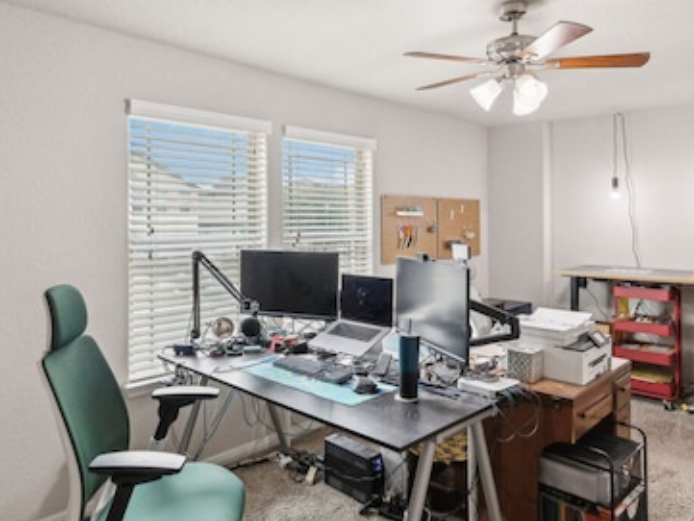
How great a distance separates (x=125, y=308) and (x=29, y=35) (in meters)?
1.42

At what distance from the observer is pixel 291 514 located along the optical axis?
272 centimetres

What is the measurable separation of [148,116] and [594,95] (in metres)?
3.26

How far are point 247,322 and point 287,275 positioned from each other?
1.17ft

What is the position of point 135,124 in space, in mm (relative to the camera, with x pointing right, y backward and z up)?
(-1159, -2904, 763)

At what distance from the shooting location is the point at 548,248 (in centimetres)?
514

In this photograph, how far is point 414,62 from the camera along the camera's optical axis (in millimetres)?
3183

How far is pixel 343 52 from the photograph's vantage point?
3026 mm

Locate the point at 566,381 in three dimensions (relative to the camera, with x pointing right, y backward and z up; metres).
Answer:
(0.95, -2.23, -0.51)

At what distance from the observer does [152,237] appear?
3.01 m

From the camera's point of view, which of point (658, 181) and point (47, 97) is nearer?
point (47, 97)

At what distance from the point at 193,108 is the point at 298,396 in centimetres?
185

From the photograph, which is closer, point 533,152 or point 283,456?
point 283,456

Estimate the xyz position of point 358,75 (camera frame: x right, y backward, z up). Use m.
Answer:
(0.09, -3.51, 1.27)

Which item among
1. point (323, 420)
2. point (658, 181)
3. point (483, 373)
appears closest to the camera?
point (323, 420)

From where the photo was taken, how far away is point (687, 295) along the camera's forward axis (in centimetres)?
431

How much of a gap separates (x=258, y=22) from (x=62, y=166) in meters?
1.21

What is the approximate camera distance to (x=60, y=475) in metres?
2.68

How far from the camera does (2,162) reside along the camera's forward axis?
2.45 m

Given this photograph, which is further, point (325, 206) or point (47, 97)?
point (325, 206)

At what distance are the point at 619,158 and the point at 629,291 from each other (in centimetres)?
130

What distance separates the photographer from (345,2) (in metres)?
2.34

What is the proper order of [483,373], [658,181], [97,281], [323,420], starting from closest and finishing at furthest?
[323,420], [483,373], [97,281], [658,181]
